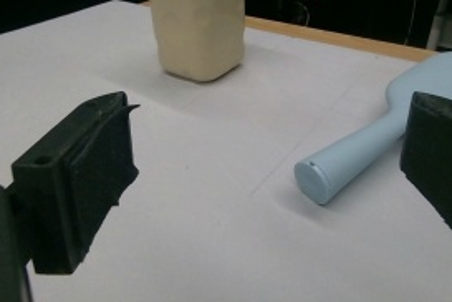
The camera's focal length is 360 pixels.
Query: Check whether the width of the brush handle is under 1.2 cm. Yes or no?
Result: No.
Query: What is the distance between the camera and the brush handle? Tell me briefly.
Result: In camera coordinates, the brush handle has a depth of 22.5 cm.
